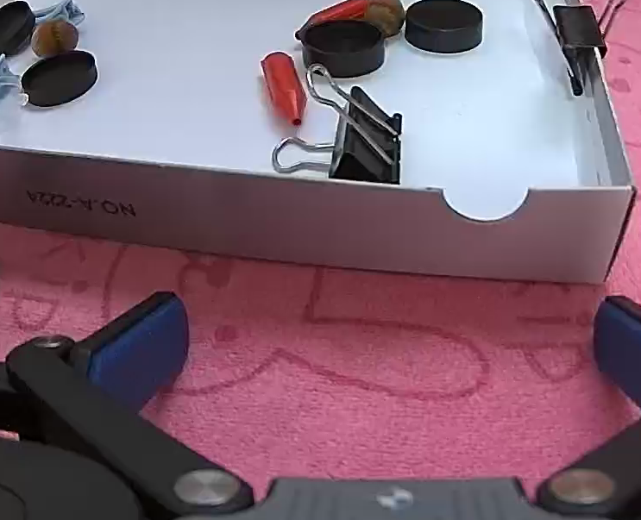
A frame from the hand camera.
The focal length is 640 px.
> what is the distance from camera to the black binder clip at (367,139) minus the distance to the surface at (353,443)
5.5 cm
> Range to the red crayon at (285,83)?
22.5 cm
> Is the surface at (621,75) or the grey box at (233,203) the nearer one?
the grey box at (233,203)
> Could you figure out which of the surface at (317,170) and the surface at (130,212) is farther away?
the surface at (317,170)
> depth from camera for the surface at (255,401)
15.4 cm
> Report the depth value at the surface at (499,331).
16.2 cm
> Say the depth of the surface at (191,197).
16.5 cm
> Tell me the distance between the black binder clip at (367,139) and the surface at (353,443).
9.7 cm
